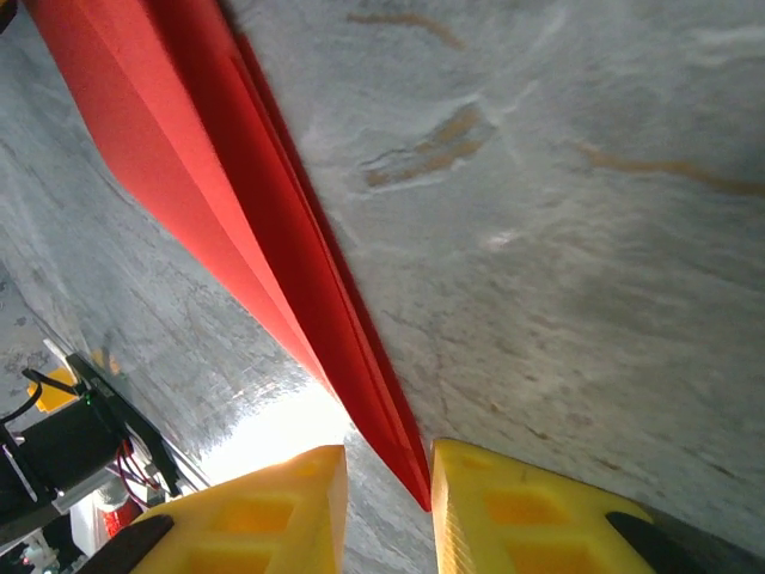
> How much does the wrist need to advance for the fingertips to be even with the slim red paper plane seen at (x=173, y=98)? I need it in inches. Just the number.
1.3
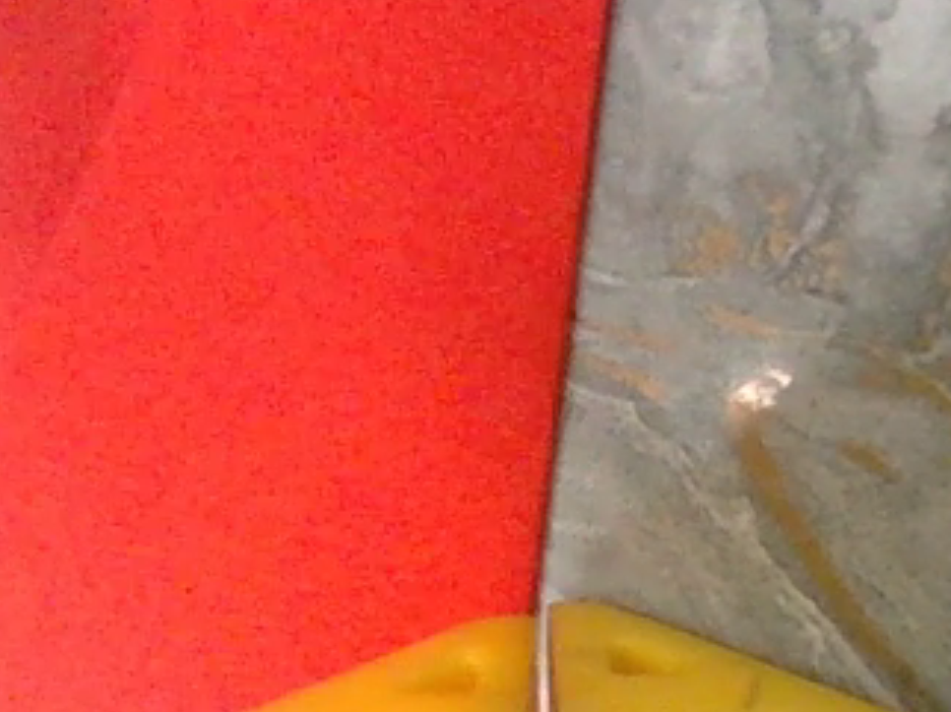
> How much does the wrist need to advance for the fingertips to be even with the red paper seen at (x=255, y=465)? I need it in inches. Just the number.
0.4
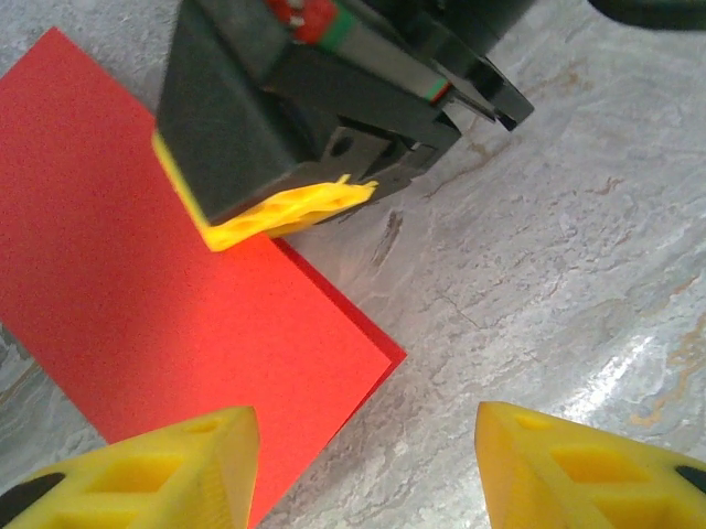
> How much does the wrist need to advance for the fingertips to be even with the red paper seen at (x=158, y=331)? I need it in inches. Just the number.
2.1
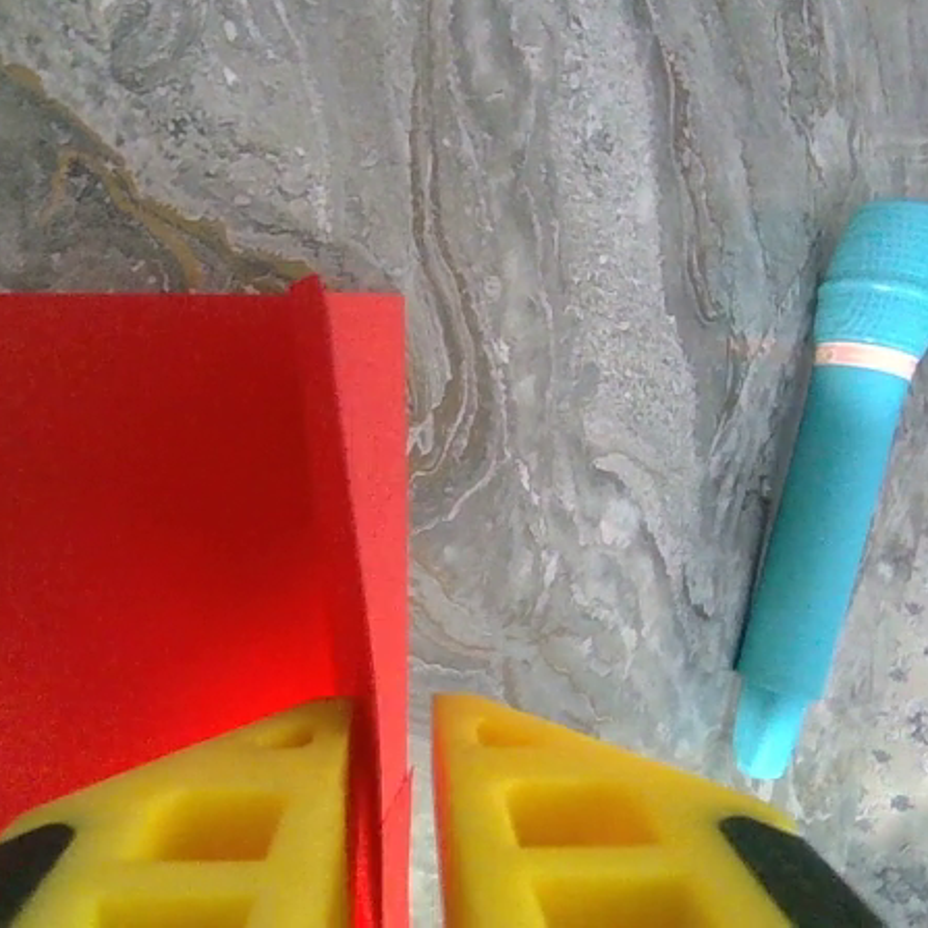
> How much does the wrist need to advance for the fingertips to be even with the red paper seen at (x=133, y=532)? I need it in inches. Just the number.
1.1
